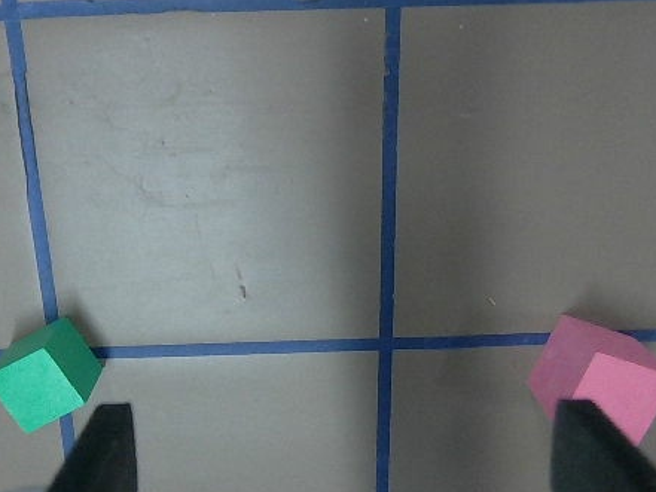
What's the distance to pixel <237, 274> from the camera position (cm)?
~48.6 centimetres

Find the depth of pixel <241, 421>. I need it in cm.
~52.4 centimetres

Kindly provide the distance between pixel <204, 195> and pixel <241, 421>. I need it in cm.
~17.7 centimetres

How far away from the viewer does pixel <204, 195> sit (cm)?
~46.7 centimetres

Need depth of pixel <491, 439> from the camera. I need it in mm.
~542 millimetres

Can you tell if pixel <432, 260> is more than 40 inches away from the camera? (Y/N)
N

